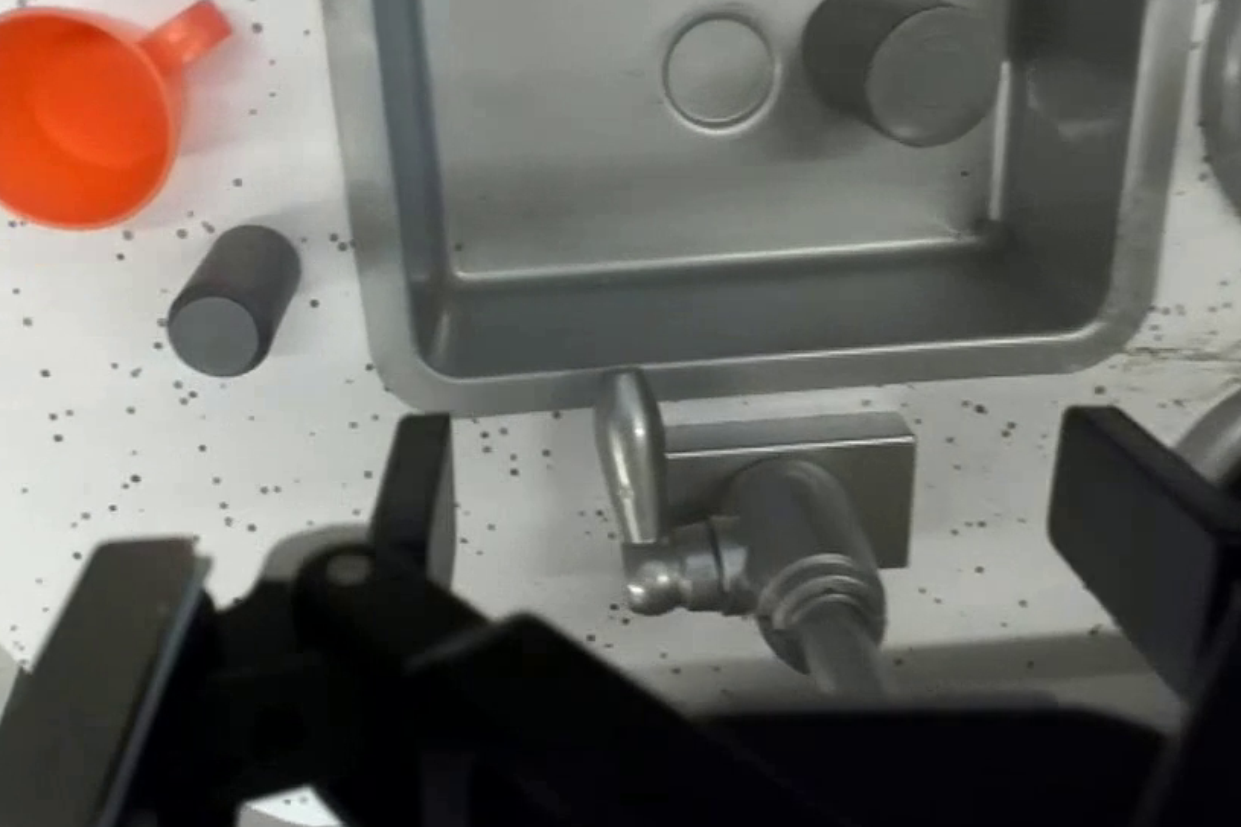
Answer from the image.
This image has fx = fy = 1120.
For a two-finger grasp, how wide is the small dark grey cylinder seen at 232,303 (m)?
0.025 m
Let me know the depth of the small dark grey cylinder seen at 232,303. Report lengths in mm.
About 289 mm from the camera.
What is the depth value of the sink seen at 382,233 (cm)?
Looks like 33.9 cm.
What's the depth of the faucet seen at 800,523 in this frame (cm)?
About 32.4 cm from the camera.
